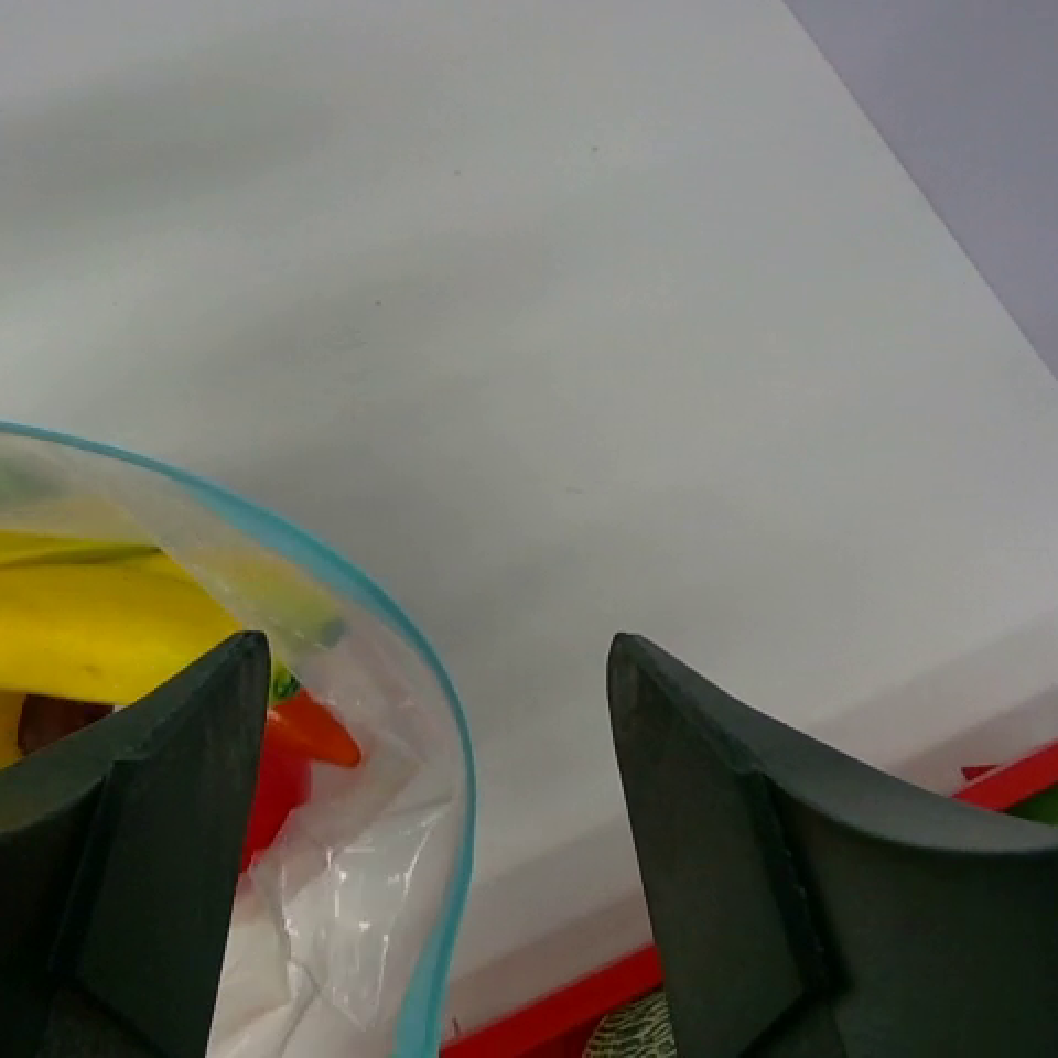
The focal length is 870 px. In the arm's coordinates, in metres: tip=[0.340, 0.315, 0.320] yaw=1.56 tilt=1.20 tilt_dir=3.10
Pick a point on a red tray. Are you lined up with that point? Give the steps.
Red tray: at (552, 1026)
Spot straight below the gripper: (396, 772)
Gap right in the picture ≈ 0.060 m
Gap up in the picture ≈ -0.102 m
Picture right, in the arm's axes = (cos(yaw), sin(yaw)) = (cos(1.56), sin(1.56)) = (0.011, 1.000)
Picture up, in the arm's axes = (-sin(yaw), cos(yaw)) = (-1.000, 0.011)
Move = gap right × picture right + gap up × picture up = 0.060 × (0.011, 1.000) + (-0.102) × (-1.000, 0.011) = (0.103, 0.059) m
Goal = tip + move = (0.340, 0.315) + (0.103, 0.059) = (0.443, 0.374) m
Distance to move = √(0.103² + 0.059²) = 0.119 m
Lined up (within 0.02 m)? 0.119 ≥ 0.02, so no
